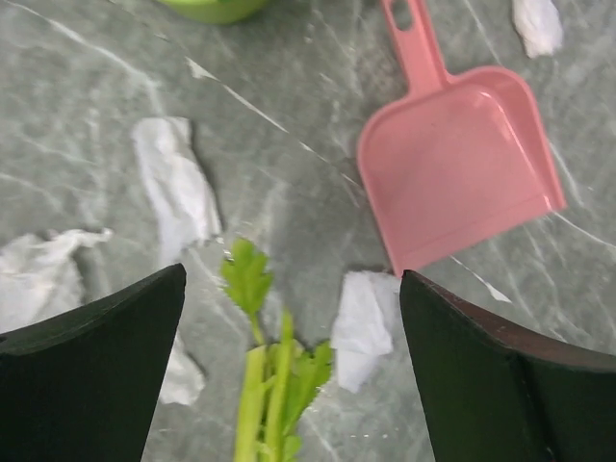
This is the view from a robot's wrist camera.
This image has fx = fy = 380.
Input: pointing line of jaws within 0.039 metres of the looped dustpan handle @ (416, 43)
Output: no
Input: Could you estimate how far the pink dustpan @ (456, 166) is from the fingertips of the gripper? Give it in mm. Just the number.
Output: 208
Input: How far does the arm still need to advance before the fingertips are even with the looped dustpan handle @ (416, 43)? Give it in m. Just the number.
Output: 0.19
